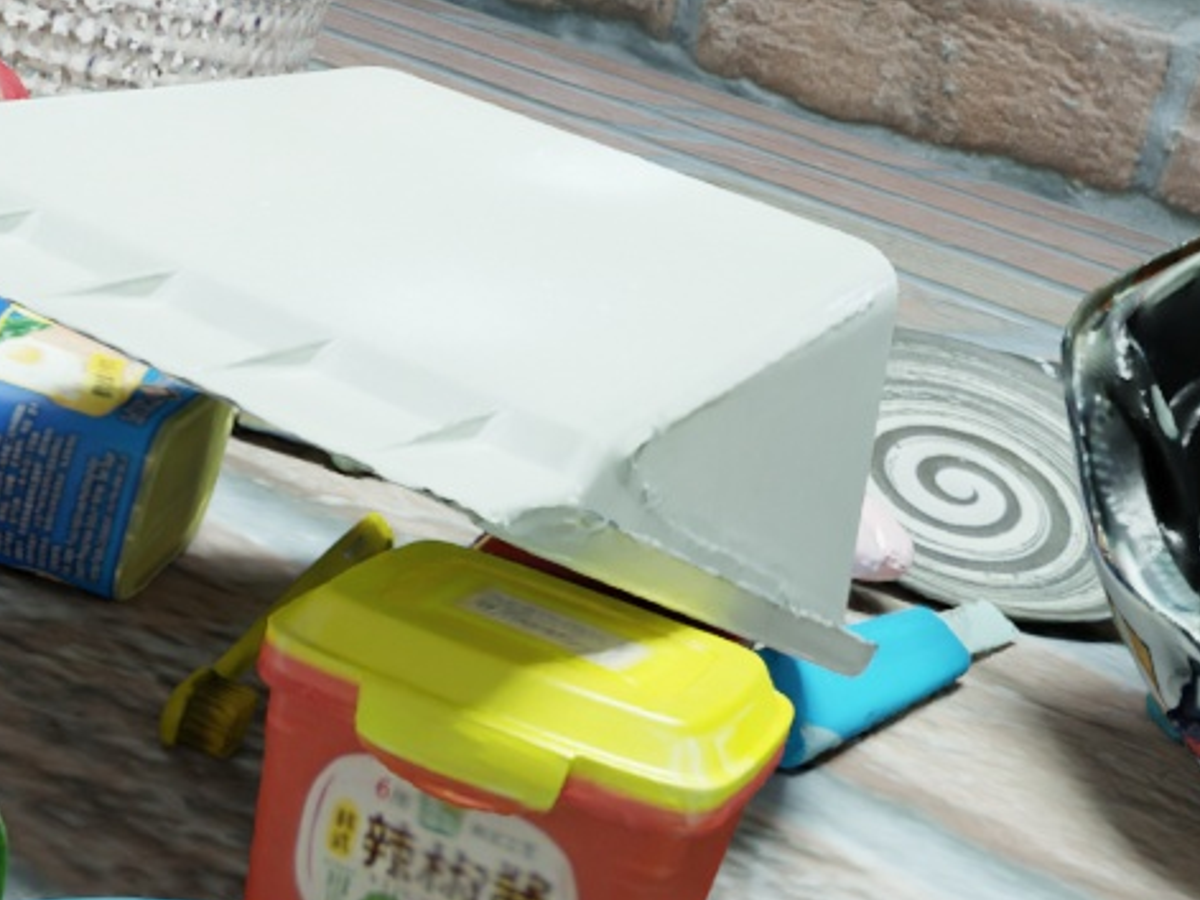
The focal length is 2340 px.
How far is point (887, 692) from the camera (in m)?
0.71
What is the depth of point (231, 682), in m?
0.61
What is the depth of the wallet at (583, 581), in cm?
70.3
